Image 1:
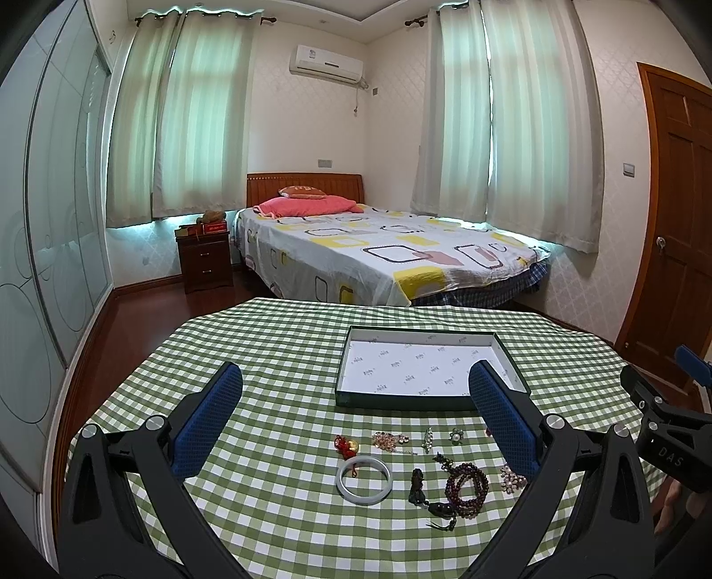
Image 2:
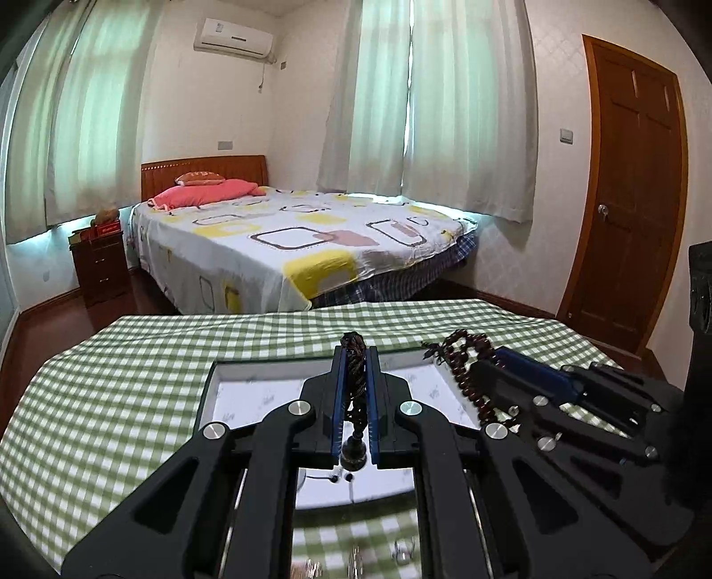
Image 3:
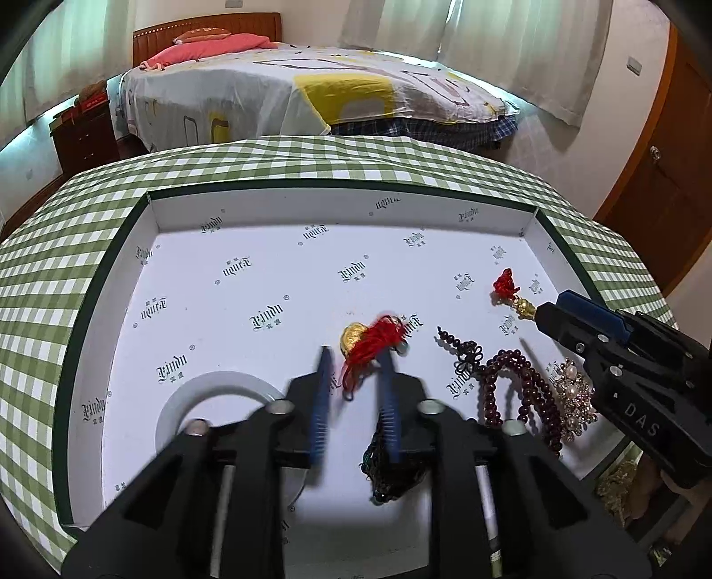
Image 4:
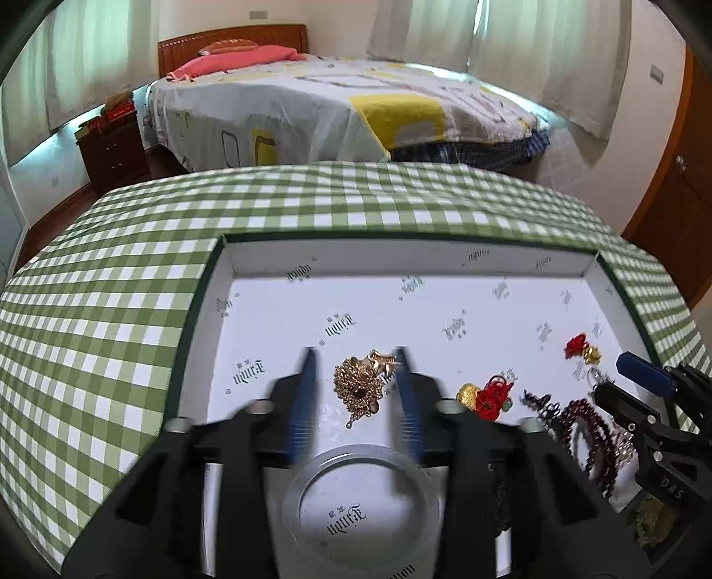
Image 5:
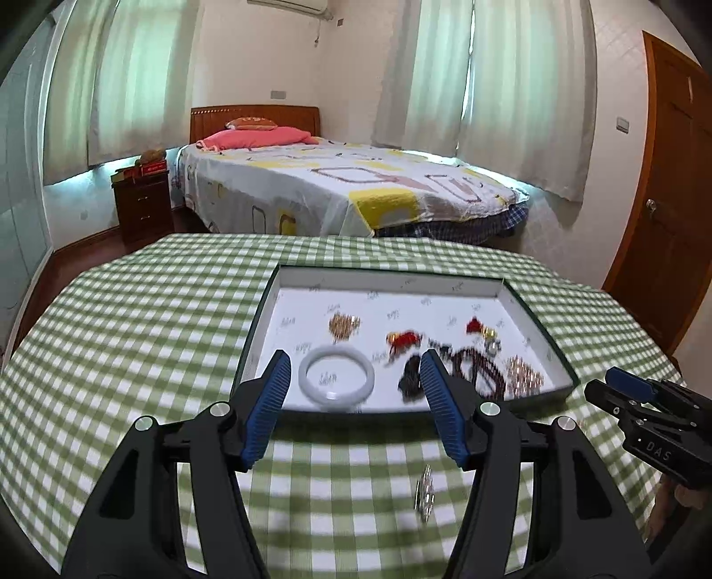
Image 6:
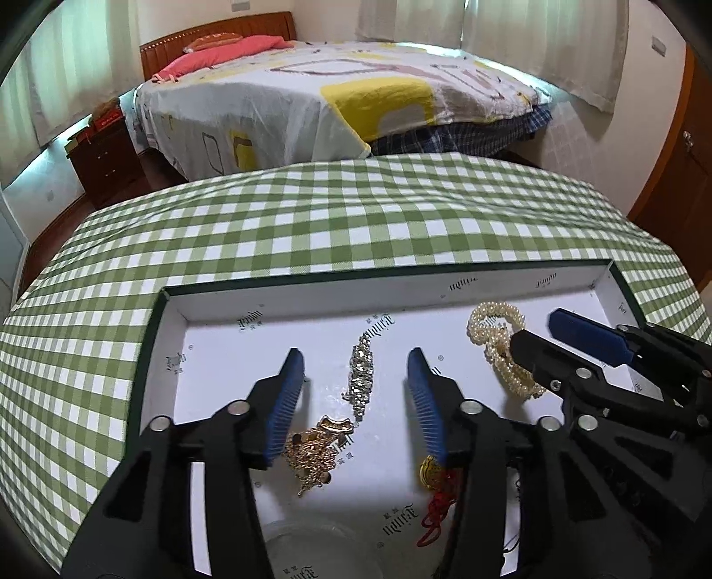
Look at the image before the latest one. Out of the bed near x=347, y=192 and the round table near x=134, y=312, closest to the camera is the round table.
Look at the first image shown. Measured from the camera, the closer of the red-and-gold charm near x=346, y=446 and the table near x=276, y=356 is the red-and-gold charm.
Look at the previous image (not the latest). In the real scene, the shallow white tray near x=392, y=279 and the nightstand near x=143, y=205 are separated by 2.02 m, point to point.
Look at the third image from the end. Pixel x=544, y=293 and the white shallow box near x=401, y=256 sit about 0.13 m from each other.
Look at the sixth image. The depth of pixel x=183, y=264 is 0.19 m.
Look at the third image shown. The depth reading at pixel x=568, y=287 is 0.18 m.
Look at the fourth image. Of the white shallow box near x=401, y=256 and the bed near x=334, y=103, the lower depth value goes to the white shallow box.
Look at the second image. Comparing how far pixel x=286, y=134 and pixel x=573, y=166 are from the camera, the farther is pixel x=286, y=134.
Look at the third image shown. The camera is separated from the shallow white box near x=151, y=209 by 0.15 m.
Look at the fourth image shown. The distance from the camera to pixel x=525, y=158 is 1.05 m.
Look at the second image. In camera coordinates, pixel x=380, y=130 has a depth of 1.75 m.
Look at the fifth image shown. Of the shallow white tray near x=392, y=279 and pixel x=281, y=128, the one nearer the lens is the shallow white tray near x=392, y=279.
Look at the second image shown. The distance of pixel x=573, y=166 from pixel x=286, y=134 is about 2.51 m.
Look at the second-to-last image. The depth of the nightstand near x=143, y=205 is 1.47 m.
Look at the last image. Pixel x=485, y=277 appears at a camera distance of 0.15 m.
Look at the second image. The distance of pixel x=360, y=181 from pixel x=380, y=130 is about 0.41 m.
